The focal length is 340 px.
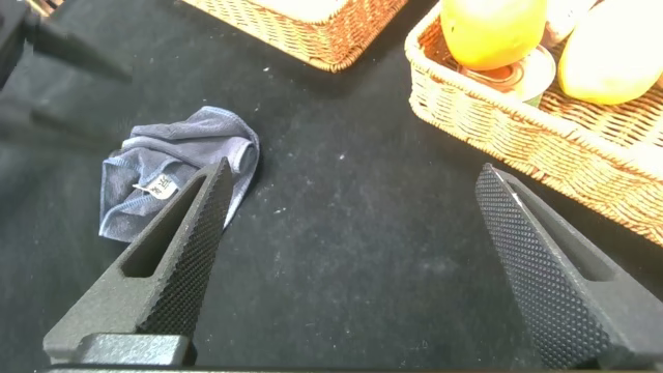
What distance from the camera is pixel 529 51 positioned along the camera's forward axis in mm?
229

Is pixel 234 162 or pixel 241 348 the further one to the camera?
pixel 234 162

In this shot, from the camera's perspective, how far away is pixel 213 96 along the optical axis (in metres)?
0.386

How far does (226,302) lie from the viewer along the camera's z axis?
27.9cm

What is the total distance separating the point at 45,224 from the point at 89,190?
0.061 metres

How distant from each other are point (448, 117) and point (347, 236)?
128 millimetres

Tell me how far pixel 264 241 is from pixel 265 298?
0.048 meters

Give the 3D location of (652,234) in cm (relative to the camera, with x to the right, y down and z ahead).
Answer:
(20.8, 2.9, 21.5)

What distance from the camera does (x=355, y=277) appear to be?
0.855 feet

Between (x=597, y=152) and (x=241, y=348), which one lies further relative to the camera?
(x=241, y=348)

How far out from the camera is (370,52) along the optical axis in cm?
35.3

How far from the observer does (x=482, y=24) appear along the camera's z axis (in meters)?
0.212

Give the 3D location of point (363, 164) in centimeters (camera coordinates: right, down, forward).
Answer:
(3.0, -2.3, 30.0)

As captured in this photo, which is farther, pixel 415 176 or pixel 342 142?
pixel 342 142

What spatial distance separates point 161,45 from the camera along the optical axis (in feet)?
1.494

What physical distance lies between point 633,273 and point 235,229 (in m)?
0.296

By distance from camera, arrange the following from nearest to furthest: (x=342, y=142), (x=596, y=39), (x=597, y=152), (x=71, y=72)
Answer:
(x=597, y=152), (x=596, y=39), (x=342, y=142), (x=71, y=72)

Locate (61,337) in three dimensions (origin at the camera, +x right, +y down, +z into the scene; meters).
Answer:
(-0.054, 0.030, 0.068)

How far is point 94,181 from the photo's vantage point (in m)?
0.378

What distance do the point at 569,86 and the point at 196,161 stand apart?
0.308m

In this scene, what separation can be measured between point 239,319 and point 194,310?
19.3 centimetres

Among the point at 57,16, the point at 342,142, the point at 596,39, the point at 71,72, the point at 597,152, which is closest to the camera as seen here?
the point at 597,152

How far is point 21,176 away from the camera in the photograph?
417 mm
